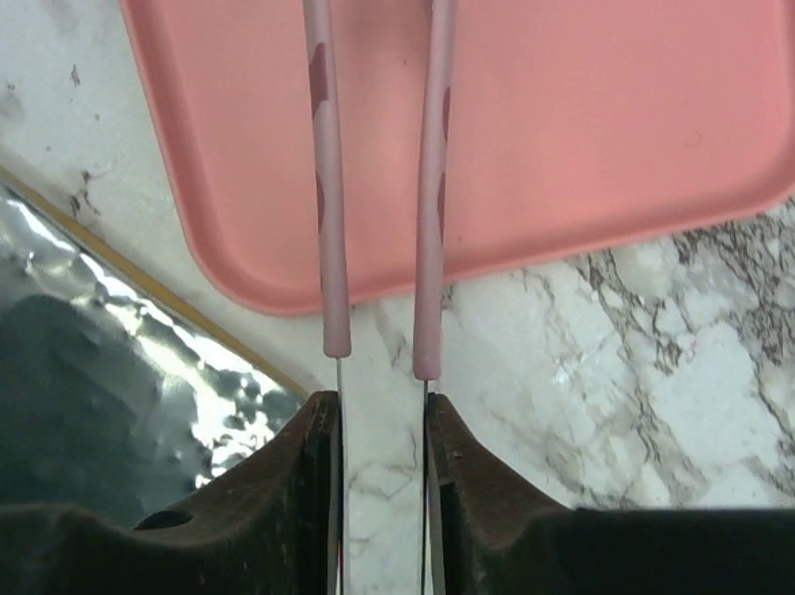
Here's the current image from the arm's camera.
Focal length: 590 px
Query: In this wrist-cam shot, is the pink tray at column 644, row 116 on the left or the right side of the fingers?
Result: Right.
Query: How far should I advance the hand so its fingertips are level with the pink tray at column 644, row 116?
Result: ~10.5 cm.
